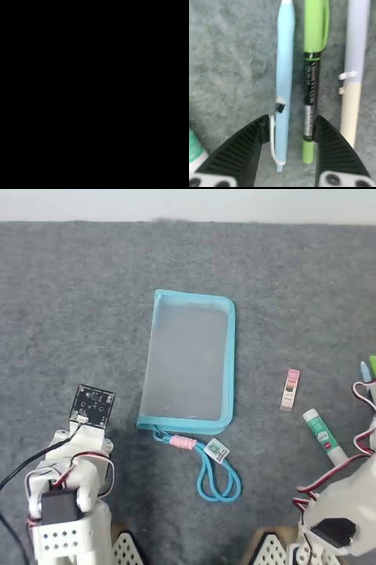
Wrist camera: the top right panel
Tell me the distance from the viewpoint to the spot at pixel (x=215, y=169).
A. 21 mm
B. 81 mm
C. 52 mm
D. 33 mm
B
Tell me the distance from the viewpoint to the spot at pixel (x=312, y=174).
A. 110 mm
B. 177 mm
B
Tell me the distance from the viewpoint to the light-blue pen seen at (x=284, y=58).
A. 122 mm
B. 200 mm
A
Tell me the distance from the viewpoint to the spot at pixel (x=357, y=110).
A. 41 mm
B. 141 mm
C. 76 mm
B
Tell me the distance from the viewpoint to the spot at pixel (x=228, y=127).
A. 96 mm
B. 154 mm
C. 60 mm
B
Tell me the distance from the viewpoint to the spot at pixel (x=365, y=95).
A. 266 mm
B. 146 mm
B
